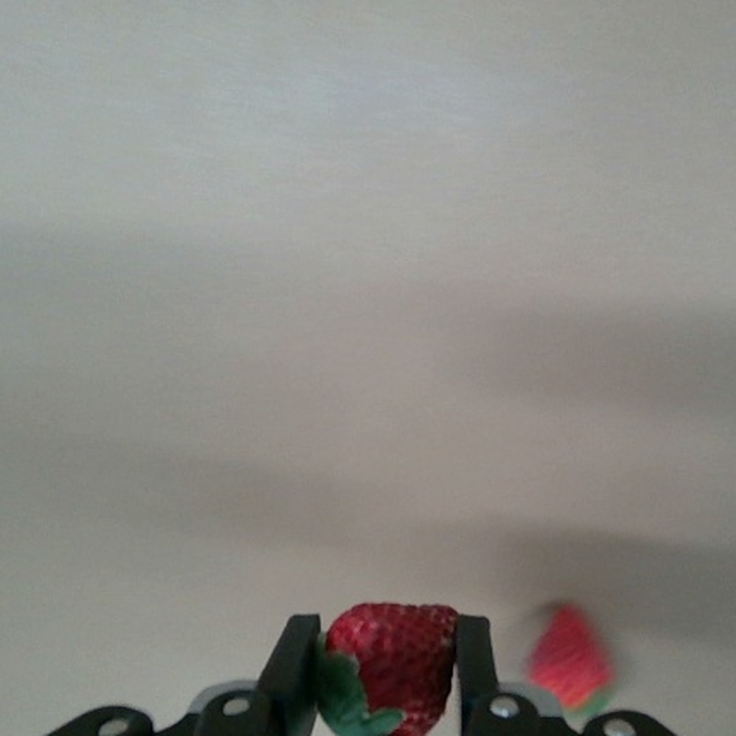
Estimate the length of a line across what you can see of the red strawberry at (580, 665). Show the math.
Physical size ≈ 2.9 cm
Edge pixels: (542, 635), (610, 690)
Apparent size = sqrt((610 - 542)^2 + (690 - 635)^2) = 87 px
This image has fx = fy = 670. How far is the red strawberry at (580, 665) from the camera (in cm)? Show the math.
Depth = focal length * physical size / apparent size = 670 * 2.9 / 87 = 22.3 cm
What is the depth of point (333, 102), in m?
0.219
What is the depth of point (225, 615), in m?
0.282
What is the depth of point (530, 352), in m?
0.229
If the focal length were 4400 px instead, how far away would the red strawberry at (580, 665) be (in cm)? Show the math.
Depth = focal length * physical size / apparent size = 4400 * 2.9 / 87 = 146.7 cm
